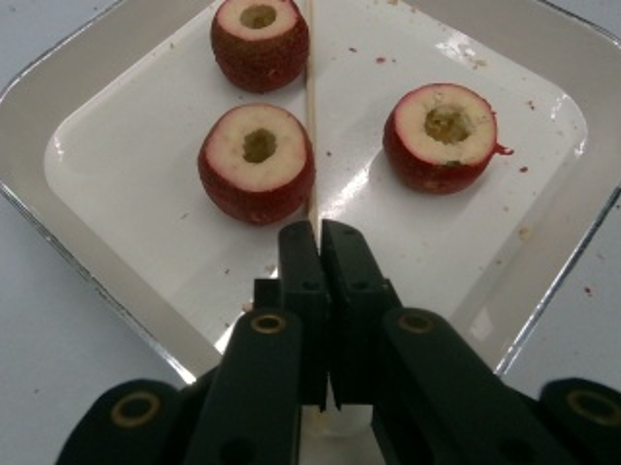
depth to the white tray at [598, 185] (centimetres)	12
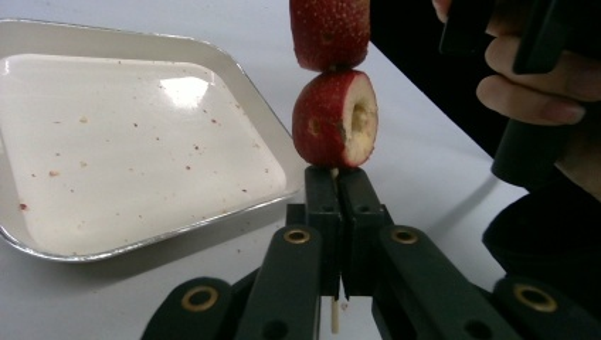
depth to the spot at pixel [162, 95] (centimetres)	20
